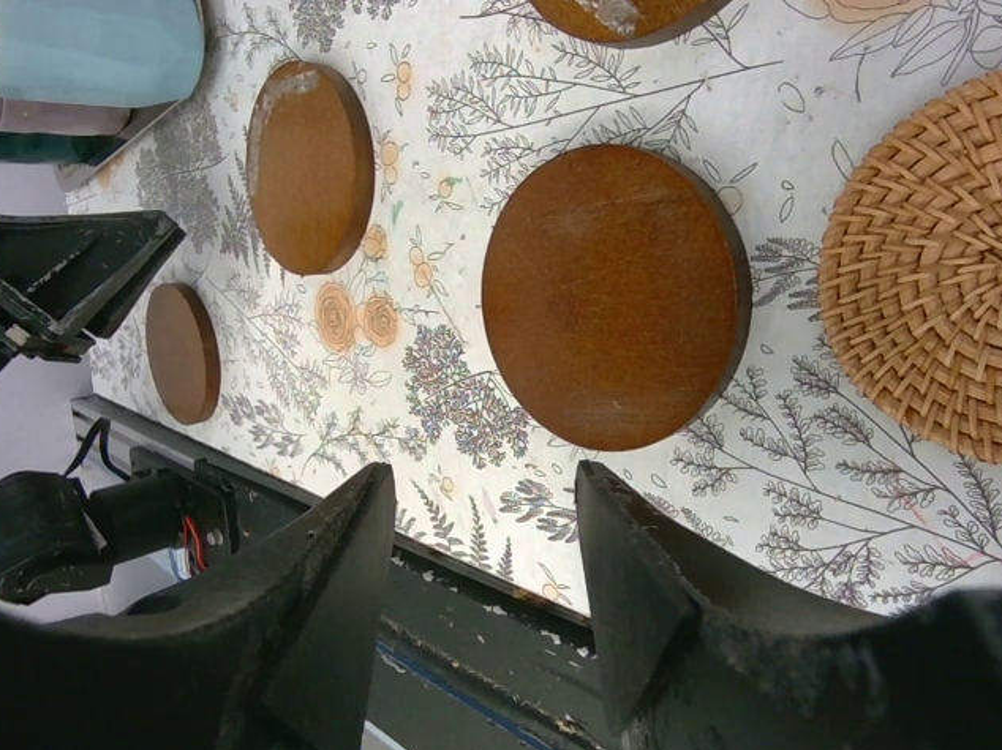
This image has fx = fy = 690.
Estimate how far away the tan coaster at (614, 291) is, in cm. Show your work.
Physical size ≈ 10.5 cm
Edge pixels: (616, 147), (616, 449)
Size in the image = 449 - 147 = 302 px
Distance = focal length * physical size / size in the image = 690 * 10.5 / 302 = 24.0 cm
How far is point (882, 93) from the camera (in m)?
0.182
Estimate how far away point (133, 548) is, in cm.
53.0
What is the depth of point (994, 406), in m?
0.172
